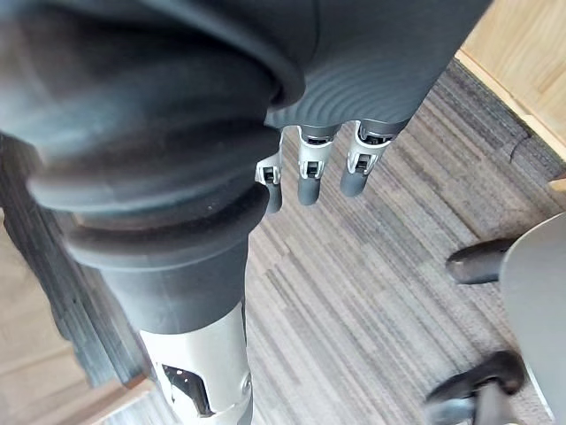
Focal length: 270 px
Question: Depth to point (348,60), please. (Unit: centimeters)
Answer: approximately 6.6 centimeters

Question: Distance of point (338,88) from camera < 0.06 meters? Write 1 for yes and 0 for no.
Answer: 0

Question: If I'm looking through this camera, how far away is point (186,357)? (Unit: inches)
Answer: approximately 2.8 inches

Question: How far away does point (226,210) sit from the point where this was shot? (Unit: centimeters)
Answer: approximately 6.3 centimeters

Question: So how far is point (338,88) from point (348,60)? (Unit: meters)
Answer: approximately 0.011 meters

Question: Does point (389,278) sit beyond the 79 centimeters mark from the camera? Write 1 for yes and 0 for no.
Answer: 0

